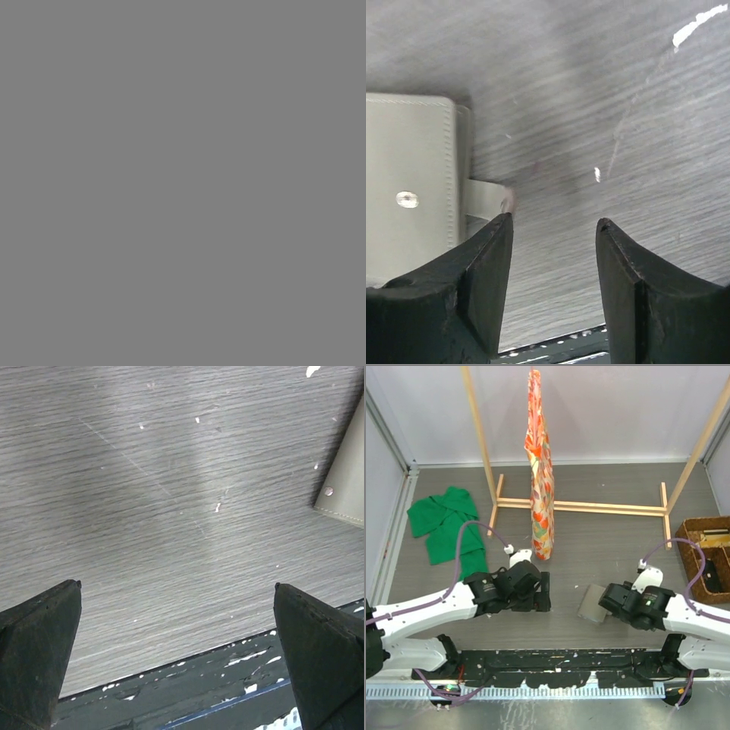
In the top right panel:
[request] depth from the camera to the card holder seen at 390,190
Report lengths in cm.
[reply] about 17.0 centimeters
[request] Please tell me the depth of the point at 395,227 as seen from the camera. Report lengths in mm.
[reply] about 175 millimeters
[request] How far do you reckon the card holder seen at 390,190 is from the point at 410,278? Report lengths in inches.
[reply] about 4.0 inches
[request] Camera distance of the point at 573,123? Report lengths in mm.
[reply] about 177 millimeters
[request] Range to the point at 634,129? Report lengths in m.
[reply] about 0.174 meters
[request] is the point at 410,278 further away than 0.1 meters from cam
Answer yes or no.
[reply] no
